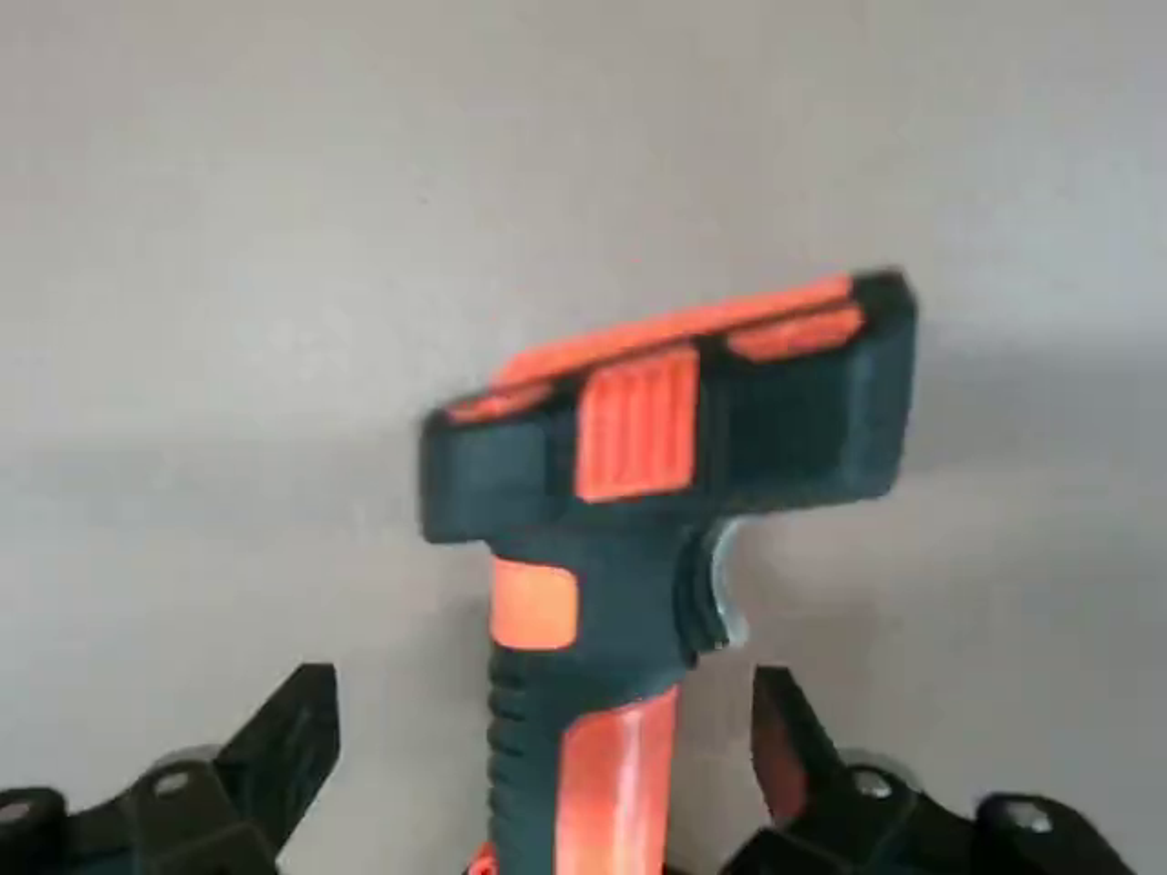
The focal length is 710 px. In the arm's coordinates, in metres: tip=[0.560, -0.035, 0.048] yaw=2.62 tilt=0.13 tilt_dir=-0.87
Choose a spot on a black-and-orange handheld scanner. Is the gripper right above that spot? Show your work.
Black-and-orange handheld scanner: pixel (602, 465)
Going straight down, the gripper lands at: (549, 676)
Error right in the image: about 0.014 m
Error up in the image: about 0.050 m
Image right, in the arm's axes = (cos(yaw), sin(yaw)) = (cos(2.62), sin(2.62)) = (-0.867, 0.498)
Image up, in the arm's axes = (-sin(yaw), cos(yaw)) = (-0.498, -0.867)
Move = error right * image right + error up * image up = 0.014 * (-0.867, 0.498) + 0.050 * (-0.498, -0.867) = (-0.037, -0.036) m
Target = tip + move = (0.560, -0.035) + (-0.037, -0.036) = (0.523, -0.071) m
Length of the move = sqrt((-0.037)^2 + (-0.036)^2) = 0.052 m
Lined up (within 0.02 m)? 0.052 >= 0.02, so no
